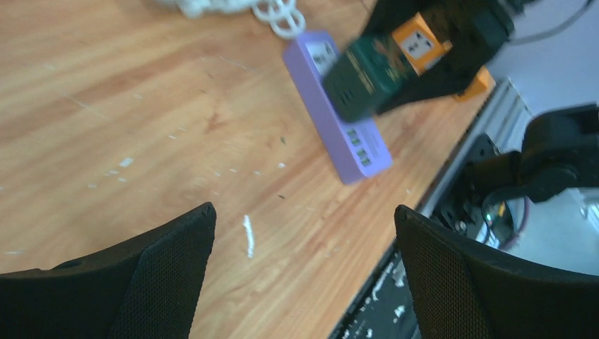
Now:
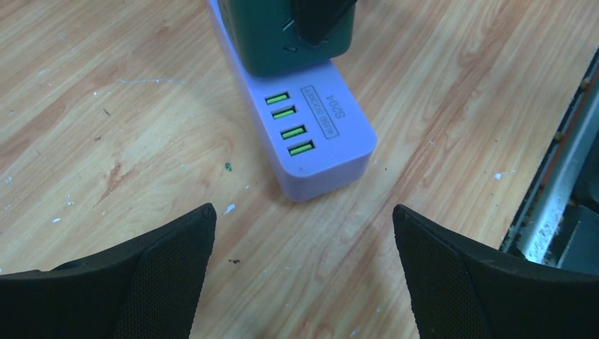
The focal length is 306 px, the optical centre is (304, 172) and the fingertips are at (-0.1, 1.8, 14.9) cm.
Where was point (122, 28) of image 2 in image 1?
[224, 20]
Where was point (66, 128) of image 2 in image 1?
[181, 75]
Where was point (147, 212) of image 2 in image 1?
[232, 151]
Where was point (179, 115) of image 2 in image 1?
[257, 97]
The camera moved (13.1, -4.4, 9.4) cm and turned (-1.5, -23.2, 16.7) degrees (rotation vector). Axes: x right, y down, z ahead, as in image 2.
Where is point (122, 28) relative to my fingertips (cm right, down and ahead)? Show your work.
Match in image 1: (224, 20)
Lens distortion: small
With the camera's turn undone = (224, 20) rotated by (1.5, 23.2, -16.7) degrees = (308, 28)
Disparity in x = 308 - 122 = 186 px
Pixels from centre = 308 - 304 = 4 px
Depth = (focal length × move right - pixels from centre × move ahead) / disparity = (306 × 13.1 - 4 × 9.4) / 186 = (4008.6 - 37.6) / 186 = 3971 / 186 = 21.3 cm
Right of the camera ≈ -12.9 cm
Down from the camera ≈ -10.2 cm
Offset = (right, down, depth) - fingertips = (-12.9, -10.2, 21.3) - (-0.1, 1.8, 14.9) = (-12.8, -12.0, 6.4) cm
Would closing now pinch that exact spot? no
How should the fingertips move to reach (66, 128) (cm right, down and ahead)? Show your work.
Match in image 1: (181, 75)
Lens distortion: small
With the camera's turn undone = (181, 75) rotated by (1.5, 23.2, -16.7) degrees = (287, 94)
Disparity in x = 287 - 66 = 221 px
Pixels from centre = 287 - 304 = -17 px
Depth = (focal length × move right - pixels from centre × move ahead) / disparity = (306 × 13.1 - (-17) × 9.4) / 221 = (4008.6 - (-159.8)) / 221 = 4168.4 / 221 = 18.9 cm
Right of the camera ≈ -14.9 cm
Down from the camera ≈ -2.8 cm
Offset = (right, down, depth) - fingertips = (-14.9, -2.8, 18.9) - (-0.1, 1.8, 14.9) = (-14.8, -4.6, 4.0) cm
Would closing now pinch that exact spot? no
